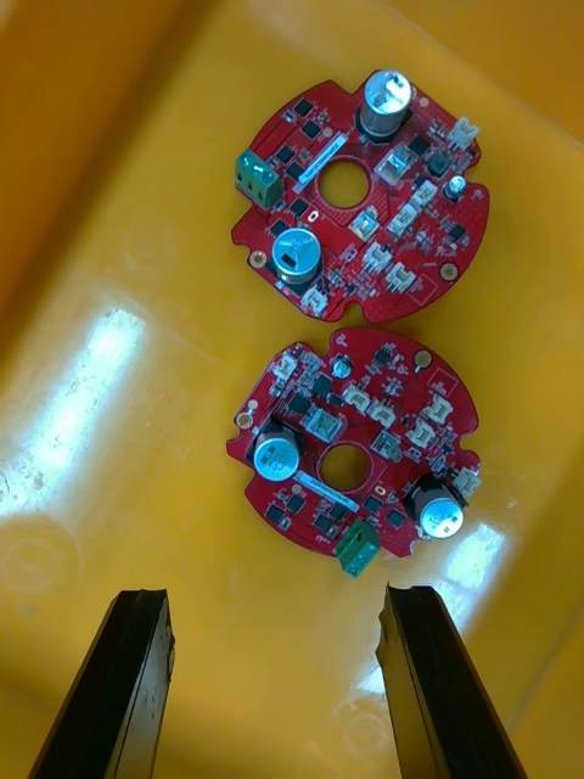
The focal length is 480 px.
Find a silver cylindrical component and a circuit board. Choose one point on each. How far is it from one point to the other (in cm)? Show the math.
Silver cylindrical component: pixel (386, 101), depth ≈ 15.8 cm
Circuit board: pixel (408, 412), depth ≈ 17.6 cm
Difference across the image ≈ 10.5 cm
Depth difference = 17.6 − 15.8 = 1.8 cm
Total distance = √(difference across the image² + depth difference²) = √(10.5² + 1.8²) = 10.7 cm
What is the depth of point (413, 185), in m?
0.17
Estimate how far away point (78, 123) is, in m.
0.15
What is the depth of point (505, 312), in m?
0.19
